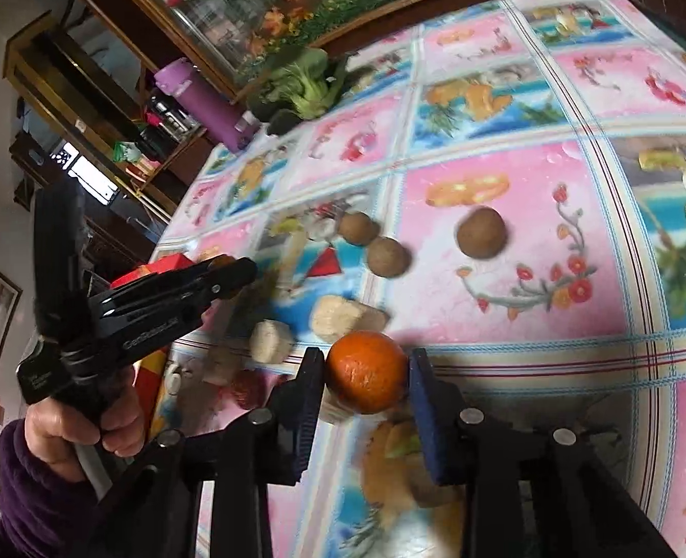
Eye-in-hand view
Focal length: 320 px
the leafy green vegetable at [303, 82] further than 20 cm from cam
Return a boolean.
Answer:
true
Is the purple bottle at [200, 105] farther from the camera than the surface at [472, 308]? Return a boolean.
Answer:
true
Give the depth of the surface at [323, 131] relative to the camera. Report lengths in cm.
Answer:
33.5 cm
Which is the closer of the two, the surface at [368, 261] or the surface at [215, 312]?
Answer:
the surface at [368, 261]
